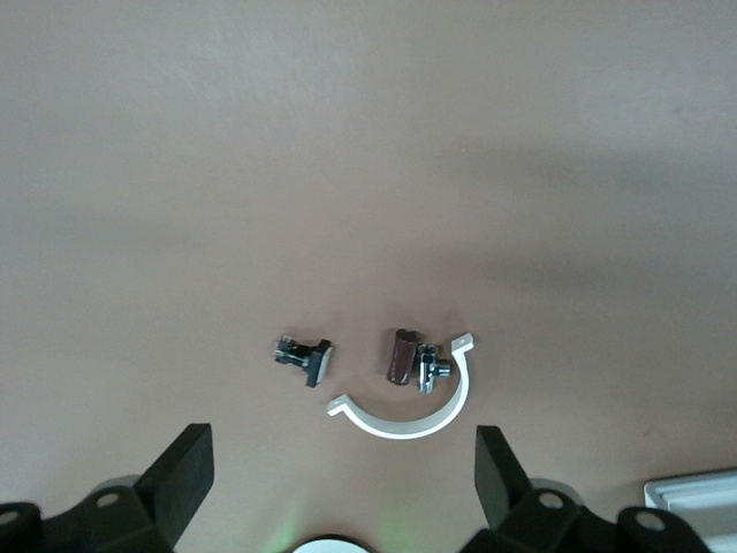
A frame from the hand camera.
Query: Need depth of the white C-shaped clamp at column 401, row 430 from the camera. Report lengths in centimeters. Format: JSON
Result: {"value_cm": 56.4}
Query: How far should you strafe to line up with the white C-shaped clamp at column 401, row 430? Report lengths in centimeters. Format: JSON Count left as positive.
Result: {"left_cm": -4.7}
